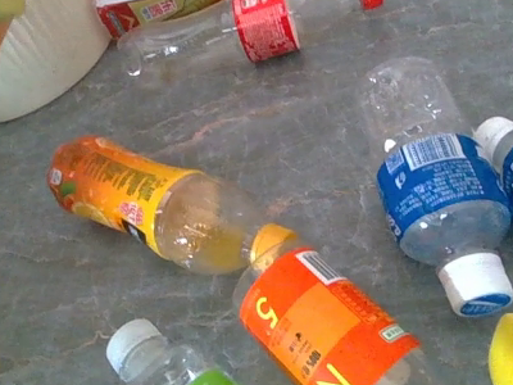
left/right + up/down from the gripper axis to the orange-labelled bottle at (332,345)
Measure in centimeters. 4.2 centimetres to the right, 11.0 centimetres down
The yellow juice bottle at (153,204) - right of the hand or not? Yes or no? no
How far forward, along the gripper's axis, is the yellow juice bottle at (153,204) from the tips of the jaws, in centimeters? 20.5 centimetres
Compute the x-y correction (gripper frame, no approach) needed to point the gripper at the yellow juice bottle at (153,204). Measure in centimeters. 5.6 centimetres to the left, 10.0 centimetres down
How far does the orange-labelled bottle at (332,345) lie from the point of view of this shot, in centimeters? 23.0 centimetres
